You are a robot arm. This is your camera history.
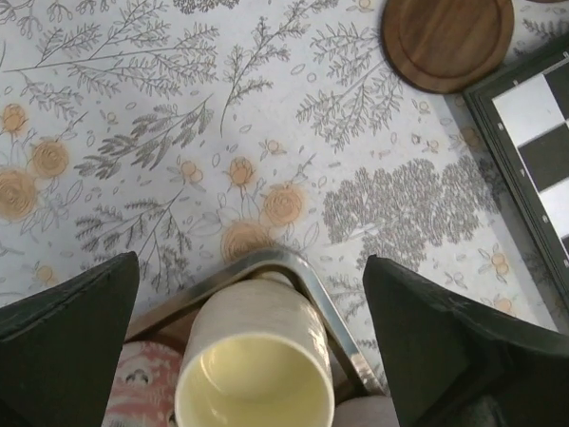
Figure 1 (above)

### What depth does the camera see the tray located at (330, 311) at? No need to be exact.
~305 mm

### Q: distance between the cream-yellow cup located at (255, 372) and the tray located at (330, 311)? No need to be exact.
~71 mm

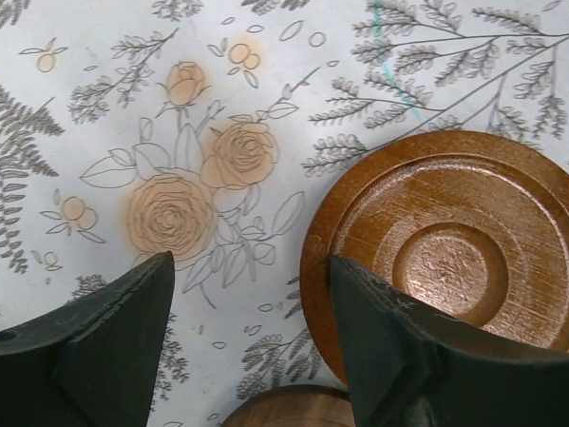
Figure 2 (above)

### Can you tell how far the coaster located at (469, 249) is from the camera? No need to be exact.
~154 mm

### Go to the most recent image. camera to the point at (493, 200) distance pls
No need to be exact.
~151 mm

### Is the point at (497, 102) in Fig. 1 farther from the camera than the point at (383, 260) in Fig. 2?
yes

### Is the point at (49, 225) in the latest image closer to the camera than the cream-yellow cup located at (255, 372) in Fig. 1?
yes

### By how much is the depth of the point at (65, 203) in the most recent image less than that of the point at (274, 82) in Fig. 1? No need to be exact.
120 mm

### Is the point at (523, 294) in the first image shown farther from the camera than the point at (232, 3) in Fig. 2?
yes

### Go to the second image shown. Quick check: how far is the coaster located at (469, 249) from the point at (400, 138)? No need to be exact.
~49 mm

